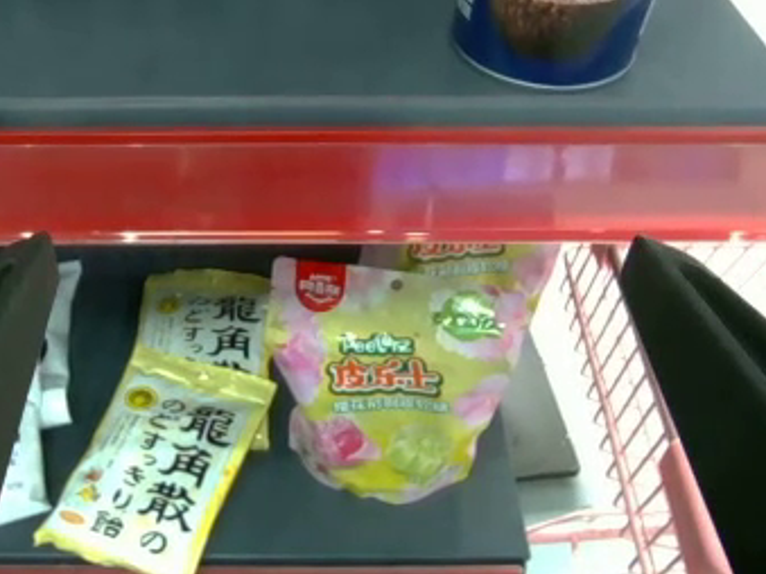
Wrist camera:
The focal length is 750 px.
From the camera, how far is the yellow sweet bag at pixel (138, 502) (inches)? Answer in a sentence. The estimated depth of the yellow sweet bag at pixel (138, 502) from the camera is 22.8 in.
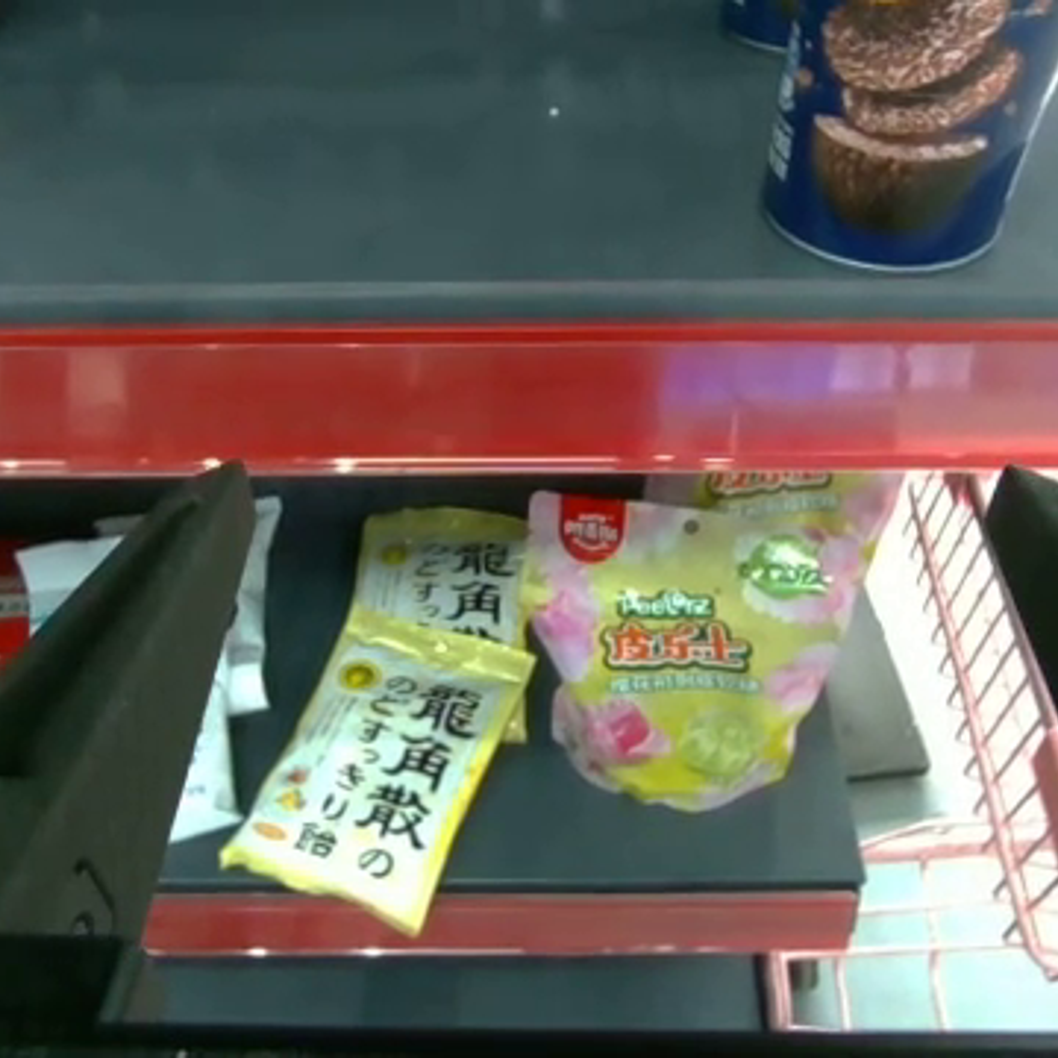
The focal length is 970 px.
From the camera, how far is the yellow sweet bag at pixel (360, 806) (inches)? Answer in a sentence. The estimated depth of the yellow sweet bag at pixel (360, 806) from the camera is 22.8 in.
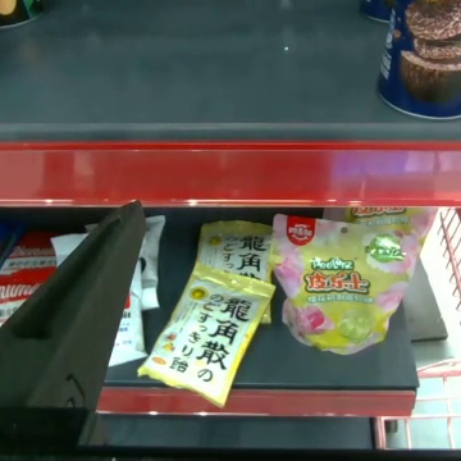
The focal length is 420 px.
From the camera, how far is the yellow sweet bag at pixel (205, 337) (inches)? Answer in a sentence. The estimated depth of the yellow sweet bag at pixel (205, 337) from the camera is 23.4 in.
